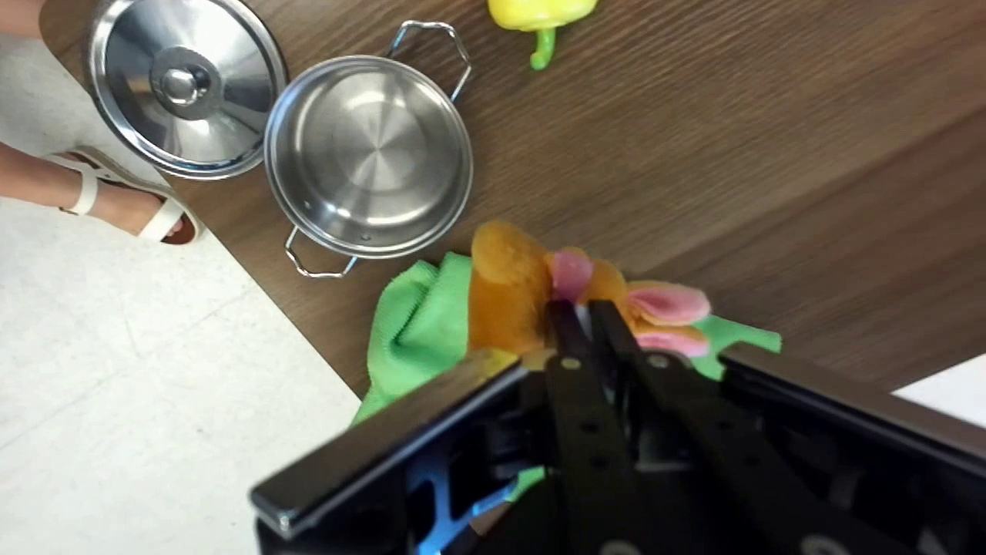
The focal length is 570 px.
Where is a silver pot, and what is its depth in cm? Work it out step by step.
Pixel: (367, 151)
Edges: (344, 57), (410, 253)
Size in the image = √((410 − 344)² + (253 − 57)²) = 207 px
Actual size ≈ 10.3 cm
Distance = focal length × actual size / size in the image = 570 × 10.3 / 207 = 28.4 cm
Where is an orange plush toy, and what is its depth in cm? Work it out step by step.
Pixel: (525, 276)
Edges: (470, 285), (707, 301)
Size in the image = √((707 − 470)² + (301 − 285)²) = 238 px
Actual size ≈ 7.3 cm
Distance = focal length × actual size / size in the image = 570 × 7.3 / 238 = 17.5 cm
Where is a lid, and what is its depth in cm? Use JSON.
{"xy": [182, 62], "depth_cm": 27.8}
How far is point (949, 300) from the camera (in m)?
0.336
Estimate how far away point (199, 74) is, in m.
0.280
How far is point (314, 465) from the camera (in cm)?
9.5
